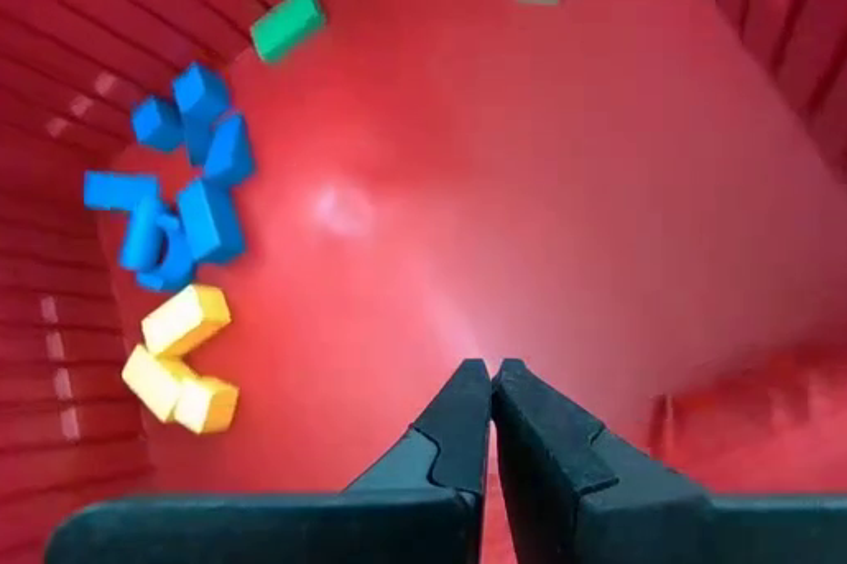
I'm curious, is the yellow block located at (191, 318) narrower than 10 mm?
no
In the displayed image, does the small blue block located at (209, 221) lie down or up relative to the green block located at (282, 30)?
down
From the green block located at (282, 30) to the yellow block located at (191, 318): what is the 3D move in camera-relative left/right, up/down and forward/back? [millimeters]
left 42 mm; down 154 mm; back 13 mm
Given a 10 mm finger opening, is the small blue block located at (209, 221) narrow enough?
no
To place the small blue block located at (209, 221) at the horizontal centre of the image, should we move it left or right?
right
